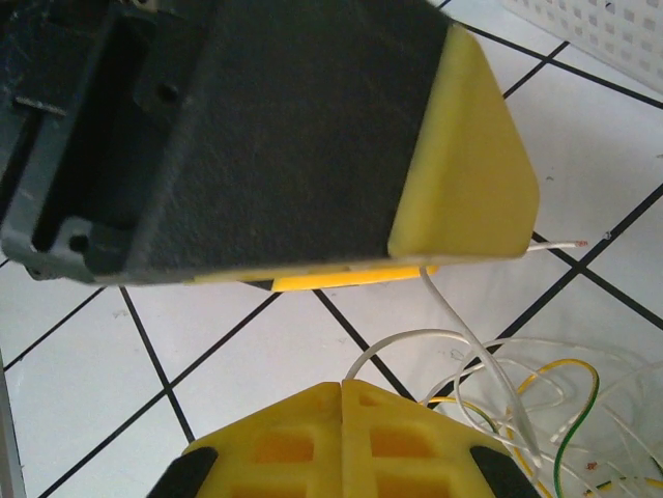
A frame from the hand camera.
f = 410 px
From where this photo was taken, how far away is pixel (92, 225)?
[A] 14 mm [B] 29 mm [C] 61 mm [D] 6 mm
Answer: [C] 61 mm
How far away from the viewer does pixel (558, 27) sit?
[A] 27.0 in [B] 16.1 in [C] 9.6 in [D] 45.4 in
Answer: [C] 9.6 in
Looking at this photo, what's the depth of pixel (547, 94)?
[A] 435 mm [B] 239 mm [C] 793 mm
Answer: [B] 239 mm
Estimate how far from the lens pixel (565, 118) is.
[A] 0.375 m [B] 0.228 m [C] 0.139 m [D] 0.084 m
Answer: [B] 0.228 m
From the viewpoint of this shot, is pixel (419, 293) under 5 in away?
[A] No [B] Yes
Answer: [A] No
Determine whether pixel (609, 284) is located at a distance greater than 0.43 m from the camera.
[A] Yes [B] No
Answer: [B] No
